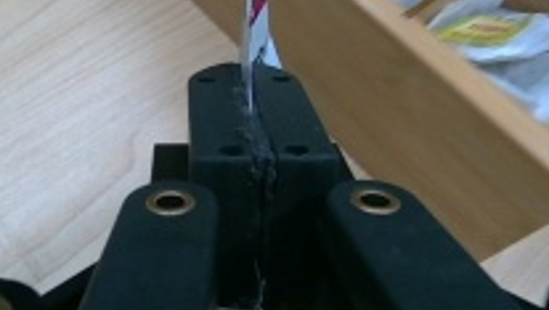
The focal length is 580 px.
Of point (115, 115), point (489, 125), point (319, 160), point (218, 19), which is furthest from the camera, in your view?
point (218, 19)

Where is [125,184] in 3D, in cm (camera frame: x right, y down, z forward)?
(-6.1, 1.2, 23.2)

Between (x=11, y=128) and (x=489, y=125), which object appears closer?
(x=489, y=125)

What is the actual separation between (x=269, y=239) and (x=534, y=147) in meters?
0.130

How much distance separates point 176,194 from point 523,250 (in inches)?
8.47

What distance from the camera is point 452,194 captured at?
0.225 metres

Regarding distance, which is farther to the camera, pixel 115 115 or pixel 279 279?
pixel 115 115

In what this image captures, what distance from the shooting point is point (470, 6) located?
0.243m

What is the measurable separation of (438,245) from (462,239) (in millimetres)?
172

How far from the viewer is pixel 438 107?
20.5 centimetres

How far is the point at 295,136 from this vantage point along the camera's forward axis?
0.093 m

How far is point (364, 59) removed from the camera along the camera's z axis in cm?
21.9

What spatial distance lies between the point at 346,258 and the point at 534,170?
138mm

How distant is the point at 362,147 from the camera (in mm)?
249

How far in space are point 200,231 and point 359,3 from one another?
0.496 ft

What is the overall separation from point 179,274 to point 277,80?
0.210ft

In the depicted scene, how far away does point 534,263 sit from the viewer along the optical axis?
0.256 meters

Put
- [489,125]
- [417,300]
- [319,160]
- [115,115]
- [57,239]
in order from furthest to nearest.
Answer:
1. [115,115]
2. [57,239]
3. [489,125]
4. [319,160]
5. [417,300]

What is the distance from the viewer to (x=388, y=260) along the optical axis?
0.226 feet

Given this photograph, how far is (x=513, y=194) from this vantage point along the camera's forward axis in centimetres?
20.4

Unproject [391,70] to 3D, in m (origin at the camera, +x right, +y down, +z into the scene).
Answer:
(0.041, -0.030, 0.211)

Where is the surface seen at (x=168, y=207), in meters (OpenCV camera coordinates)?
(-0.015, 0.007, 0.079)

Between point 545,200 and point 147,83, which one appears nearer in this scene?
point 545,200
